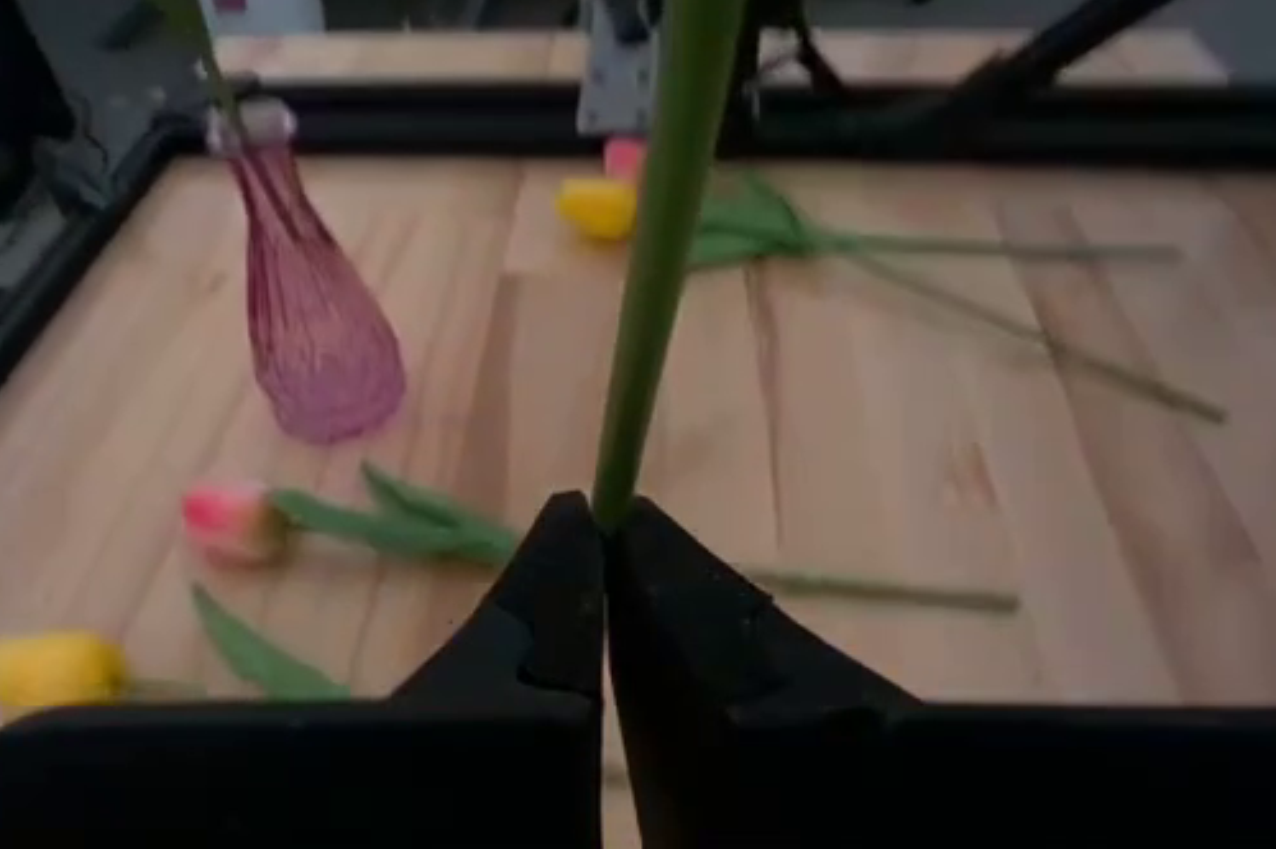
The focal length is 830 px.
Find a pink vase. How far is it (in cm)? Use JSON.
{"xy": [326, 354], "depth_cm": 36.6}
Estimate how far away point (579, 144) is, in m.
0.532
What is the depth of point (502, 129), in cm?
53.7
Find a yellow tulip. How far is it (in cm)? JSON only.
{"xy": [60, 668], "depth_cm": 28.9}
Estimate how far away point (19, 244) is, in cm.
194.1
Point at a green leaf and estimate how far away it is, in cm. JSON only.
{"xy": [264, 666], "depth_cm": 30.8}
